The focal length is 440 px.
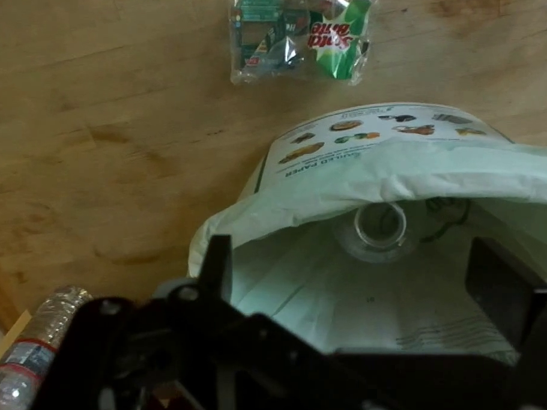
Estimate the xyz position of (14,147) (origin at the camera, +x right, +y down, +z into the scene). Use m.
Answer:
(-0.286, -0.064, 0.481)

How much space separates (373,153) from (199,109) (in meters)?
0.239

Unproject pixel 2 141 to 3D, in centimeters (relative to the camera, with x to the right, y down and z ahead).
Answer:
(-29.8, -6.9, 47.9)

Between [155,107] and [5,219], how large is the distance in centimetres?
25.4

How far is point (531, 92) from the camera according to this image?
0.413m

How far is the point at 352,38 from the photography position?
38.8 cm

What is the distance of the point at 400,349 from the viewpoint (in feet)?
1.127

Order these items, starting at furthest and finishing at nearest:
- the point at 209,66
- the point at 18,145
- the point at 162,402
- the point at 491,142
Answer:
the point at 162,402, the point at 18,145, the point at 209,66, the point at 491,142

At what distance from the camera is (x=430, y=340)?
0.337 meters

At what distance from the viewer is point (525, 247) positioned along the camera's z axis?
0.311 metres

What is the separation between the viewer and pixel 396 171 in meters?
0.241

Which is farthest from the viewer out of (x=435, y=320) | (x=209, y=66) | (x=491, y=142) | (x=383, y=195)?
(x=209, y=66)

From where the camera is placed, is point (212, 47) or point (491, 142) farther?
point (212, 47)

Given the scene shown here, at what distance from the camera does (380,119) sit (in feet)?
1.215

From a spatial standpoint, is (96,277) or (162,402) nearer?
(96,277)

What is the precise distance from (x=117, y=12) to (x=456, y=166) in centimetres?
32.9

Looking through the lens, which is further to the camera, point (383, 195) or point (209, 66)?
point (209, 66)

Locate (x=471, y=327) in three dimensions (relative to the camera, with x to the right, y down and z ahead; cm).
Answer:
(14.5, 9.0, 32.7)

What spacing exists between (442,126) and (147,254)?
1.223 feet

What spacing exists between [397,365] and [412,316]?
28.3 cm

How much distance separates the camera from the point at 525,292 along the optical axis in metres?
0.127

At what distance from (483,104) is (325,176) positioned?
251mm

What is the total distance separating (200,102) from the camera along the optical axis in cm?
43.9
